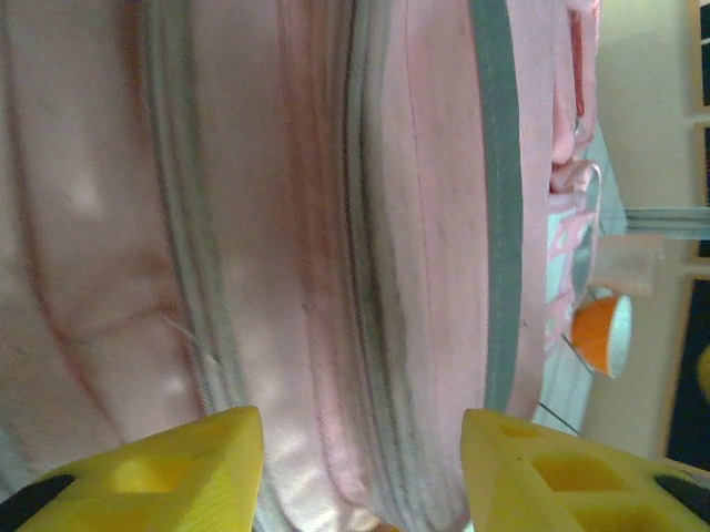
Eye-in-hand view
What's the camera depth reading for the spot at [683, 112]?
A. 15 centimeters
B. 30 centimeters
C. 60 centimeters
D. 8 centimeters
C
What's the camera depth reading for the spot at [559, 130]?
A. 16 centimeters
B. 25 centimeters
B
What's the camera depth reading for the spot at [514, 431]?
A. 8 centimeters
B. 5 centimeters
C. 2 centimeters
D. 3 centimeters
A
